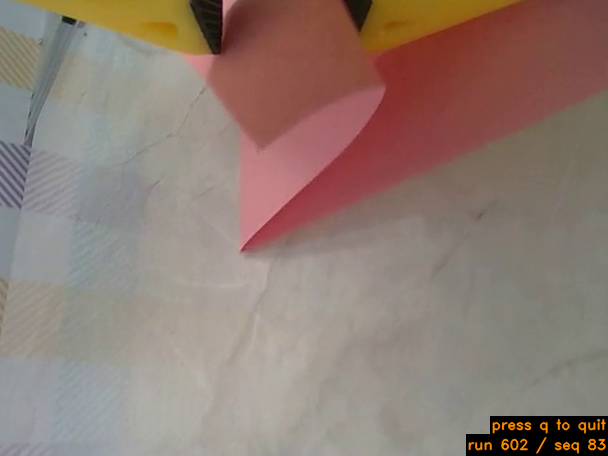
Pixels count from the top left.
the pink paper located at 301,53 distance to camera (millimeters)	91
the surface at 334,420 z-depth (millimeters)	92
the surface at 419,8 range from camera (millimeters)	72
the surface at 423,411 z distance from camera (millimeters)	77
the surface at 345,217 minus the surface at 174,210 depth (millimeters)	-73
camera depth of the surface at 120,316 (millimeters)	199
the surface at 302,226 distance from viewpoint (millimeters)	111
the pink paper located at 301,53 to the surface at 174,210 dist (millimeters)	97
